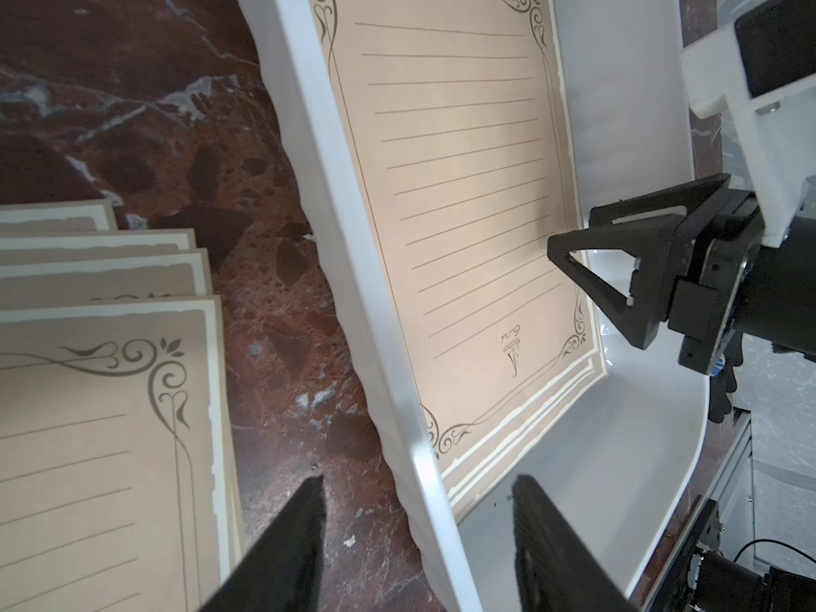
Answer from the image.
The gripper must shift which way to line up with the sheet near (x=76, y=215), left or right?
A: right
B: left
B: left
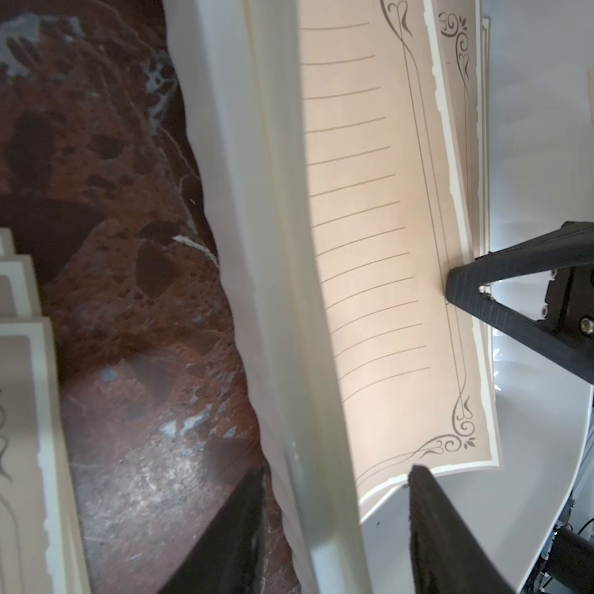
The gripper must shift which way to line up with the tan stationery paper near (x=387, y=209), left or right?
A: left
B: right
B: right
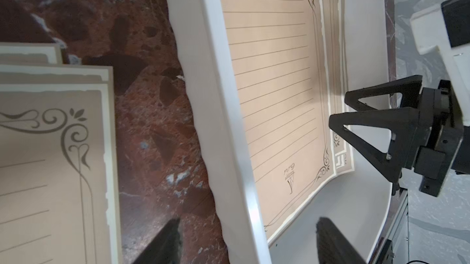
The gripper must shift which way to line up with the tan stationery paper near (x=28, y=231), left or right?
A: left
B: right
A: left
